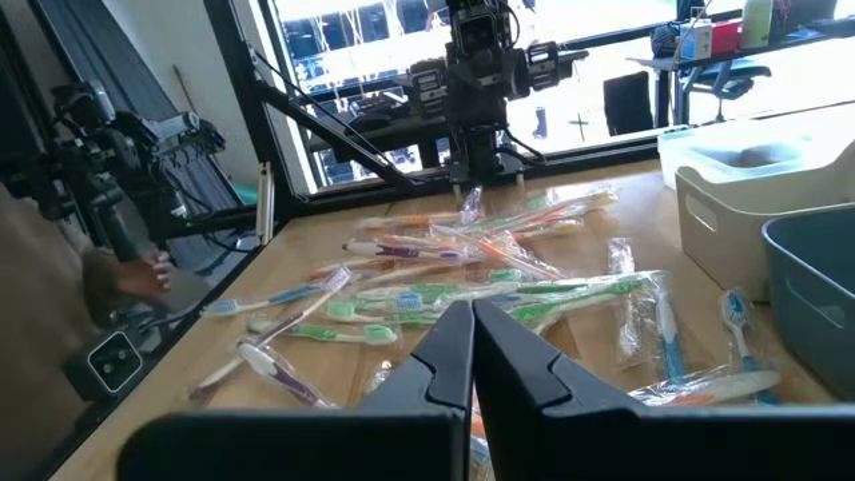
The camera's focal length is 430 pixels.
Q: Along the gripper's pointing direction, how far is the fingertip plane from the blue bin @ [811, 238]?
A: 7.5 in.
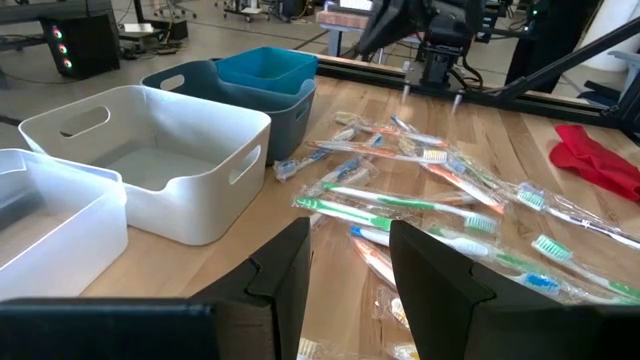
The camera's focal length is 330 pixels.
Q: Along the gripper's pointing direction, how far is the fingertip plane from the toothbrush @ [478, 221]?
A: 8.4 in.
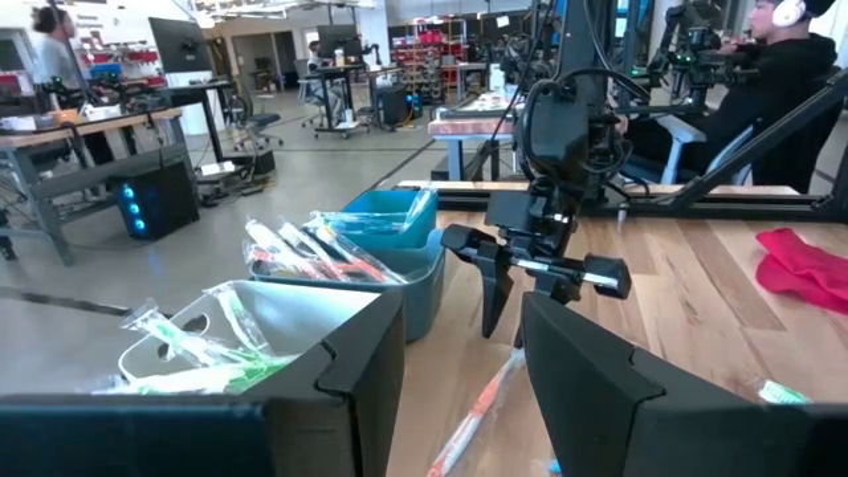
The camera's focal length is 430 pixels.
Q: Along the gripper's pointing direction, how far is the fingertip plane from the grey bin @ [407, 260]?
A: 15.5 in.
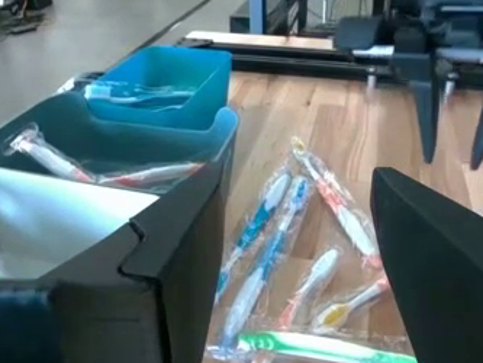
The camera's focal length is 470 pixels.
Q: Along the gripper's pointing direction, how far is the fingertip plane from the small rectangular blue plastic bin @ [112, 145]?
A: 13.7 in.
